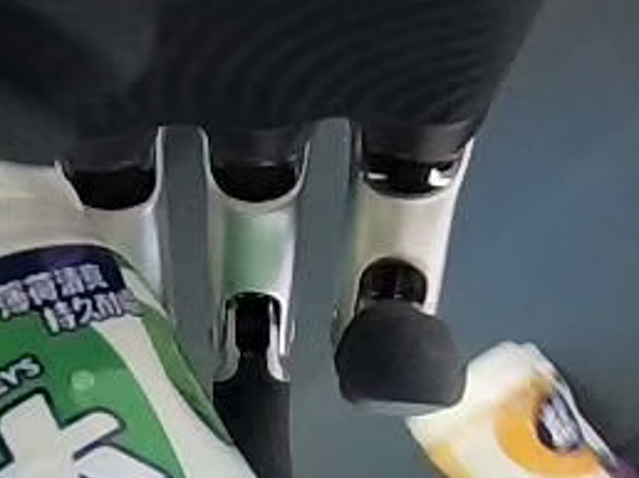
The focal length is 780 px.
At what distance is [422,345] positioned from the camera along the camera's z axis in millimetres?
120

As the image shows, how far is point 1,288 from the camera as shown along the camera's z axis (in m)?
0.095

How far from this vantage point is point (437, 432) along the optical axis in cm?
35.1

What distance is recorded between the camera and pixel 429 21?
0.077 m

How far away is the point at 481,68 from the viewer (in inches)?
3.49

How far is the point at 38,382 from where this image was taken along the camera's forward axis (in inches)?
3.51

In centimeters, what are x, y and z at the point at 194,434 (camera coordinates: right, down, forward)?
(-1.5, 2.4, 9.4)

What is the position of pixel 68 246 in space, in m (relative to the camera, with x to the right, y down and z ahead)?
(-0.034, 0.001, 0.103)

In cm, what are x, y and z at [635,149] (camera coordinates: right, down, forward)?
(13.6, -3.6, 37.3)

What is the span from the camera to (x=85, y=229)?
0.108m

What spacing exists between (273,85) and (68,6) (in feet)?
0.082

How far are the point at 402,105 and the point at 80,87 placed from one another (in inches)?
1.47

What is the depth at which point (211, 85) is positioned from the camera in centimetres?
7.9

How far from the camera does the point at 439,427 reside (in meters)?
0.351
